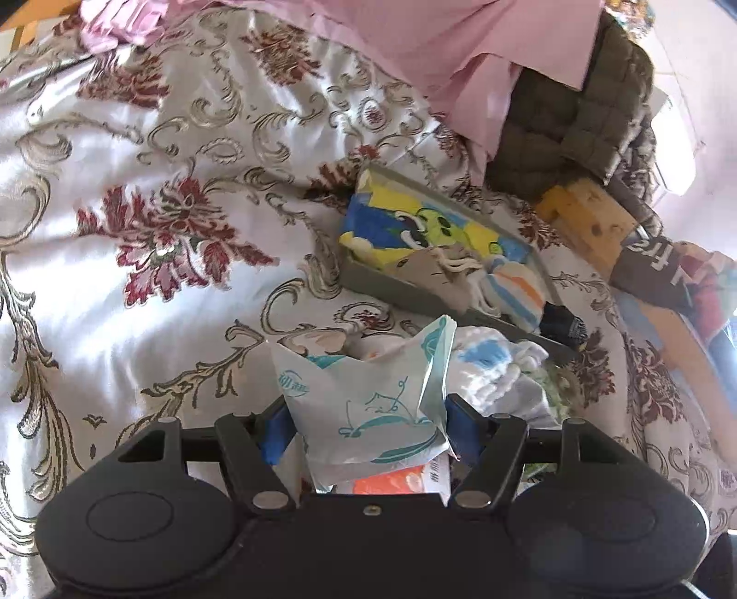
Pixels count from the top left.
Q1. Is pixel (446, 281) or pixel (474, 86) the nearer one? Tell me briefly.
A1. Going with pixel (446, 281).

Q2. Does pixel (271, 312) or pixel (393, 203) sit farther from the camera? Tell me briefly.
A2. pixel (393, 203)

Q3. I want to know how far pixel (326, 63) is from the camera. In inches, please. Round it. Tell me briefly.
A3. About 19 inches from the camera.

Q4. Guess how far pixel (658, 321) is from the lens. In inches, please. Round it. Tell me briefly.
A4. Estimated at 19 inches.

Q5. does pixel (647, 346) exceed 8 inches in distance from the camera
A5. yes

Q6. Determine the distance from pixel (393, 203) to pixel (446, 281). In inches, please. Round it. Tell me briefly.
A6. About 8 inches, straight-line.

